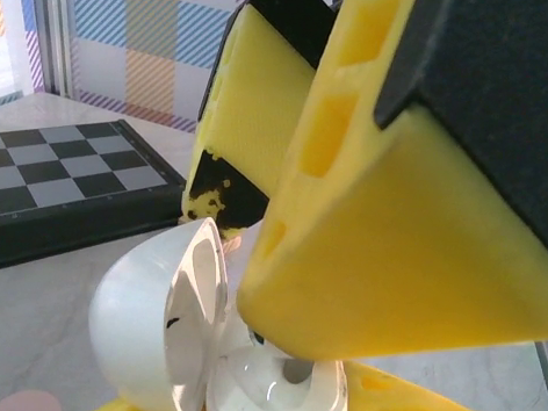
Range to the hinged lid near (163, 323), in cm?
5.6 cm
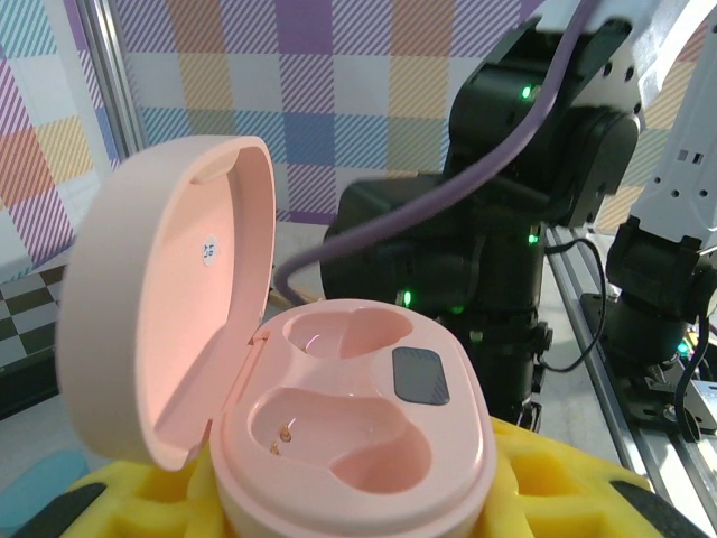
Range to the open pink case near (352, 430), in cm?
7.6 cm
